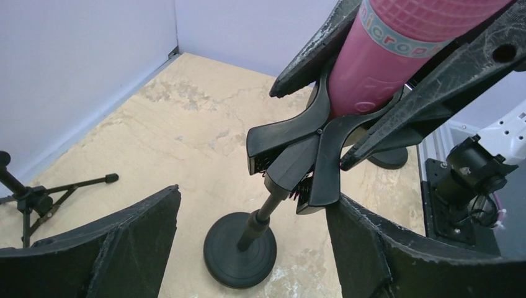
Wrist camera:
Q: To slide the black tripod stand located at (x=31, y=198) away from the centre of the photo, which side of it should you push on, left or right?
[1] left
[2] right
A: [2] right
Q: Does a leftward nudge carry the pink microphone toward the centre or away from the centre of the image?
[1] toward the centre
[2] away from the centre
A: [1] toward the centre
